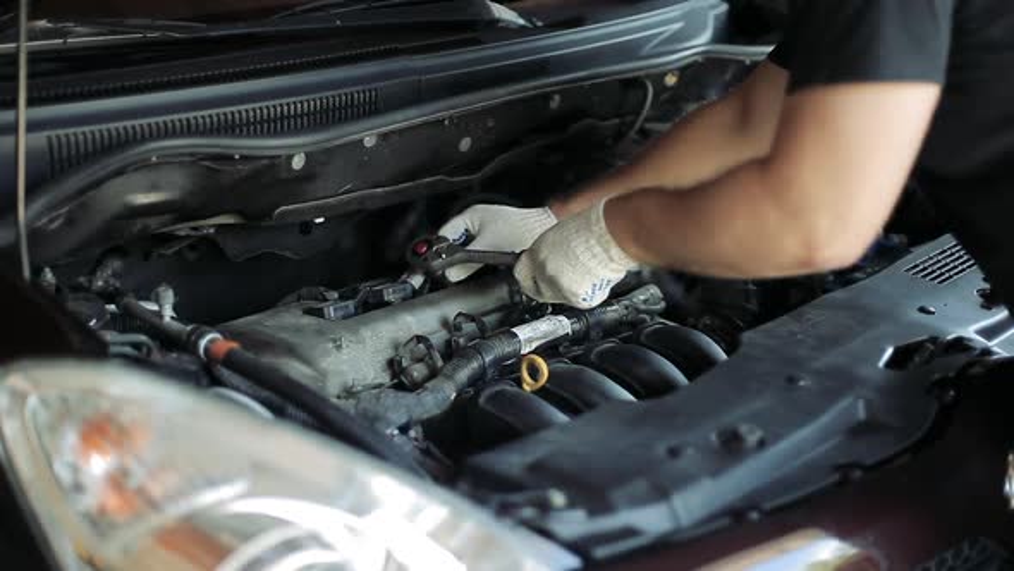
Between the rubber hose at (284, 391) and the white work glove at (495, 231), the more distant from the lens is the white work glove.
